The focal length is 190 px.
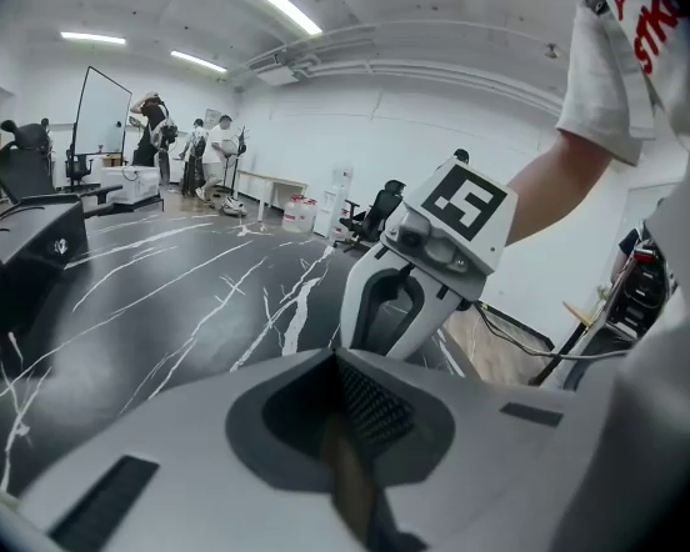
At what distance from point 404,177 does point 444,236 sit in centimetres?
282.7

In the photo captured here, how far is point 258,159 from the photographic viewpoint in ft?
12.009

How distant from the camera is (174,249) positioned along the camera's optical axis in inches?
9.64

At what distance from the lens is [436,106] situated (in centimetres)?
195.6

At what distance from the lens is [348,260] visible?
45.7 cm

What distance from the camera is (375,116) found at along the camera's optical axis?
7.768ft

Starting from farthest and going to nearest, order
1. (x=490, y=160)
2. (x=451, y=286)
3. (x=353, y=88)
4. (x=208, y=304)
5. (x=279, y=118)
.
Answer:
(x=279, y=118)
(x=353, y=88)
(x=490, y=160)
(x=208, y=304)
(x=451, y=286)

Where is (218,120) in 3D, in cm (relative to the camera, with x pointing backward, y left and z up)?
(-330.4, 324.9, 401.3)

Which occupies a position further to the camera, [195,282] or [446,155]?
[446,155]

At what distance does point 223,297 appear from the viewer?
20.5cm

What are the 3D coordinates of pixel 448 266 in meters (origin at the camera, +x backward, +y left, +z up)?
(-0.149, -0.086, 0.007)

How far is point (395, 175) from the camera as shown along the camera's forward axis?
2.531 meters

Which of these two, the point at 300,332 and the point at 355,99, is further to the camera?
the point at 355,99

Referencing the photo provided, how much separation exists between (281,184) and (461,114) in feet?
11.362

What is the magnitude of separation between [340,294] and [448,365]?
19.0cm

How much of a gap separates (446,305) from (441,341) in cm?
16.5

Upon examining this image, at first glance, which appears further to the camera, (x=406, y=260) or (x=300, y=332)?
(x=300, y=332)

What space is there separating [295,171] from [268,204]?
3.419 ft

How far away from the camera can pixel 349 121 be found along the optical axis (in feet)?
8.425

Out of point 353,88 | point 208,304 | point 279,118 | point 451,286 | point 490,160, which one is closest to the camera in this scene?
point 451,286

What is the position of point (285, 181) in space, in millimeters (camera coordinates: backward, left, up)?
(-2779, 968, 1556)

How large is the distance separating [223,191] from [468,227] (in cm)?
544.1

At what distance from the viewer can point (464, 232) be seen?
13.1cm
